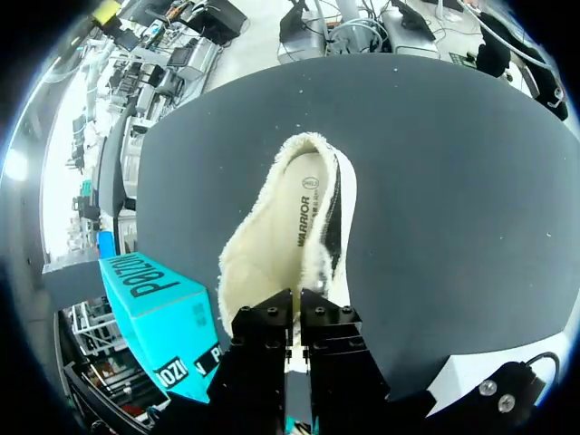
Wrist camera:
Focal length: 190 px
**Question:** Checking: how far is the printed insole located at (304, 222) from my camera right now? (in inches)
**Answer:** 6.4 inches.

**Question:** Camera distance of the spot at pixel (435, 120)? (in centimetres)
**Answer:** 14.2 centimetres.

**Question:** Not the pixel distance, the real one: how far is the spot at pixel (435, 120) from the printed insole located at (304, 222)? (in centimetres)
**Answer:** 18.0 centimetres.

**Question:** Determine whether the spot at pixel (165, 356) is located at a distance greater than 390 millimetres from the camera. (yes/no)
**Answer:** No.

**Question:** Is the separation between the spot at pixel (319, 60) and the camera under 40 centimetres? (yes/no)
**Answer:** Yes.

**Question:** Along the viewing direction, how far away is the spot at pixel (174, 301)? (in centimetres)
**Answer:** 23.6 centimetres.

